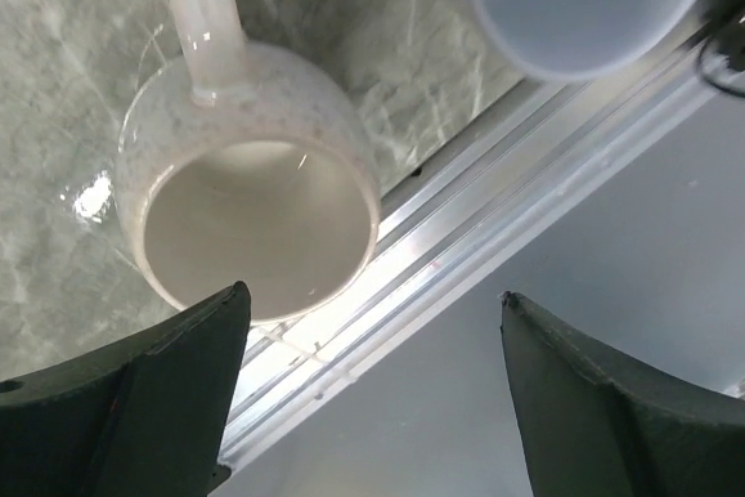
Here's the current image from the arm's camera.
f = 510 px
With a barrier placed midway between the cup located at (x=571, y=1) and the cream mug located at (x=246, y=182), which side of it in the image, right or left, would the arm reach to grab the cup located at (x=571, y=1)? right
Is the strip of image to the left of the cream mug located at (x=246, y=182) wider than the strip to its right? no
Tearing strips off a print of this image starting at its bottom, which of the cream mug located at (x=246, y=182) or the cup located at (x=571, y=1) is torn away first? the cream mug
